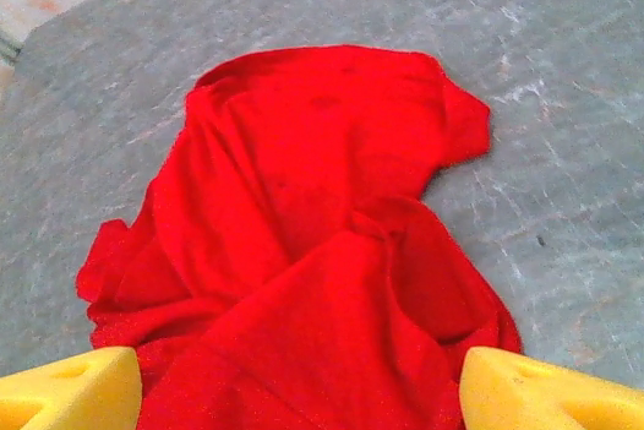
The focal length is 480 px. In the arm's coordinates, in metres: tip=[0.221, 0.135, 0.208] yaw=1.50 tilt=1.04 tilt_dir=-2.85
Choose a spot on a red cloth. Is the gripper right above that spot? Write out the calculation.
Red cloth: at (300, 309)
Spot straight below the gripper: (501, 412)
Offset right in the picture: about -0.093 m
Offset up in the picture: about 0.056 m
Picture right, in the arm's axes = (cos(yaw), sin(yaw)) = (cos(1.50), sin(1.50)) = (0.071, 0.997)
Picture up, in the arm's axes = (-sin(yaw), cos(yaw)) = (-0.997, 0.071)
Move = offset right * picture right + offset up * picture up = -0.093 * (0.071, 0.997) + 0.056 * (-0.997, 0.071) = (-0.062, -0.089) m
New position = tip + move = (0.221, 0.135) + (-0.062, -0.089) = (0.159, 0.046) m
Distance to move = sqrt((-0.062)^2 + (-0.089)^2) = 0.108 m
Lined up (within 0.02 m)? 0.108 >= 0.02, so no
